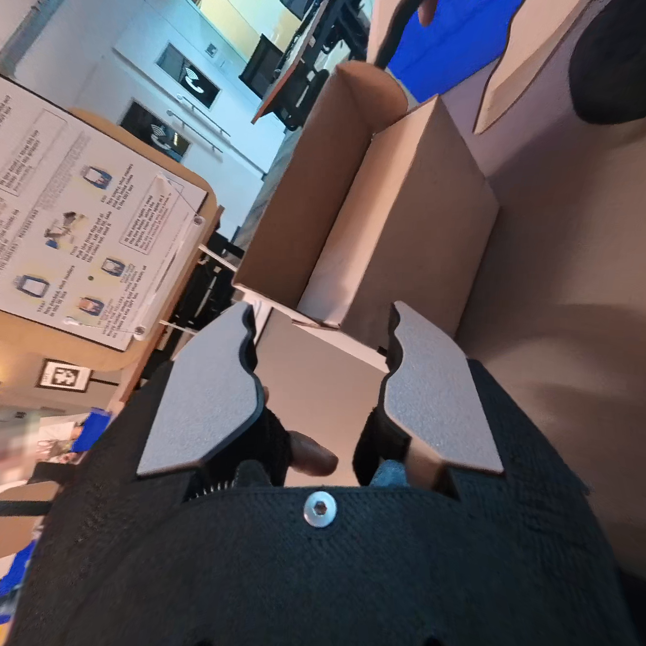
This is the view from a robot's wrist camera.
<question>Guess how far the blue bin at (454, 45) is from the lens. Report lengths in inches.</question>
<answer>From the lens, the blue bin at (454, 45) is about 11.7 in away.</answer>
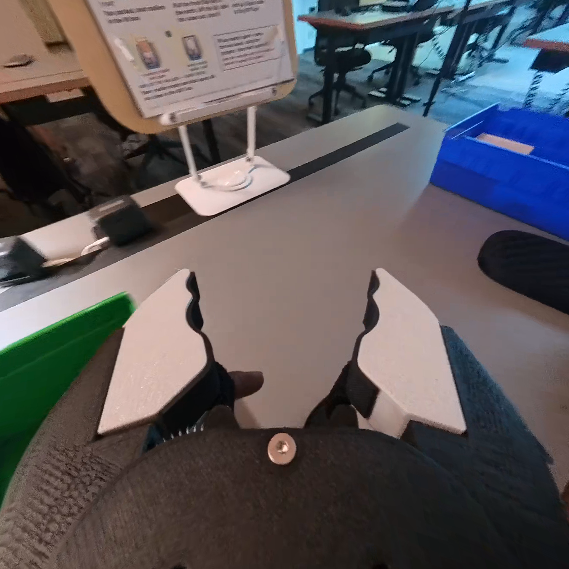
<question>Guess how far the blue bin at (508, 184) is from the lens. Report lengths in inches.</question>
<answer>From the lens, the blue bin at (508, 184) is about 16.3 in away.</answer>
